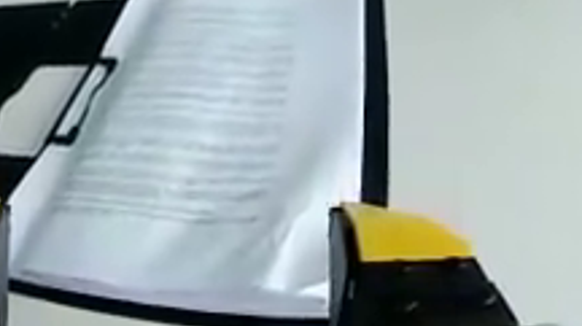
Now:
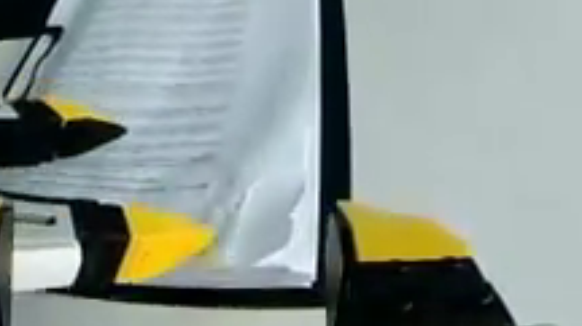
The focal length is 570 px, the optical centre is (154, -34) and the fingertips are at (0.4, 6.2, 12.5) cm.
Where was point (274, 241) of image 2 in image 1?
[317, 272]
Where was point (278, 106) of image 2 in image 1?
[323, 147]
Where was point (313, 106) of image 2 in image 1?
[355, 148]
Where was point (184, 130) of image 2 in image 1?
[235, 167]
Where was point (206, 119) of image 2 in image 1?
[256, 158]
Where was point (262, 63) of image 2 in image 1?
[309, 106]
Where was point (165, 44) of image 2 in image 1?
[218, 83]
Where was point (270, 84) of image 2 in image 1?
[316, 126]
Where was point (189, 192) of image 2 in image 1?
[239, 225]
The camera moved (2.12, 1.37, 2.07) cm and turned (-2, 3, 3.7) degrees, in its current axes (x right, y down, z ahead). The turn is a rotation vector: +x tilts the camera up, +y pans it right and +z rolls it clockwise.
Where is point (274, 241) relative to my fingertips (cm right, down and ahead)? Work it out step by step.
Same point in image 1: (317, 272)
Lens distortion: too large to triangulate
Estimated depth ≈ 22.5 cm
Right of the camera ≈ 5.2 cm
Down from the camera ≈ 12.0 cm
Offset = (right, down, depth) - fingertips = (5.2, 12.0, 22.5) - (0.4, 6.2, 12.5) = (4.8, 5.8, 10.0) cm
Between the fingers? no
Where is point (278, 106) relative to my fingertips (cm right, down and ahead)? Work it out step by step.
Same point in image 1: (323, 147)
Lens distortion: too large to triangulate
Estimated depth ≈ 29.5 cm
Right of the camera ≈ 6.7 cm
Down from the camera ≈ 7.5 cm
Offset = (right, down, depth) - fingertips = (6.7, 7.5, 29.5) - (0.4, 6.2, 12.5) = (6.3, 1.3, 17.0) cm
Between the fingers? no
